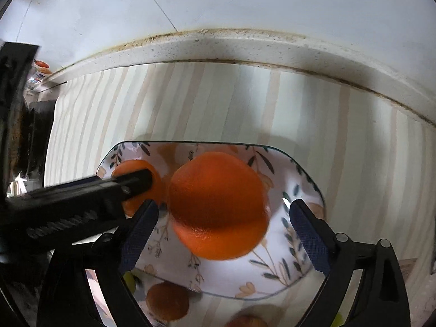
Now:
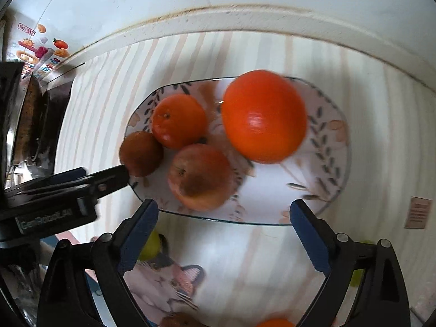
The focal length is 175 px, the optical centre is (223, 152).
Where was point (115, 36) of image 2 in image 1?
[87, 62]
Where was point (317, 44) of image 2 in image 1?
[311, 81]
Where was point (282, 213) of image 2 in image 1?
[240, 287]
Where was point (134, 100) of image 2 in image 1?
[103, 144]
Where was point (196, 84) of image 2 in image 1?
[156, 144]
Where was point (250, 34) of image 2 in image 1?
[225, 67]
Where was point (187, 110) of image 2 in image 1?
hidden
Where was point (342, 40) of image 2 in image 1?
[345, 76]
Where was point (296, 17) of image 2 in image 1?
[285, 46]
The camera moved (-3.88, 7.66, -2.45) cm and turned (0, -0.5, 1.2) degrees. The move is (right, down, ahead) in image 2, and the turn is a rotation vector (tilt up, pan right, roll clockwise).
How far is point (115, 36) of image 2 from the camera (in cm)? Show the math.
In image 1: (87, 62)
Lens distortion: too large to triangulate
Depth ≈ 25.3 cm
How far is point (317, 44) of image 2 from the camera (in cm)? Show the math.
In image 1: (311, 81)
Lens distortion: too large to triangulate
Depth ≈ 19.3 cm
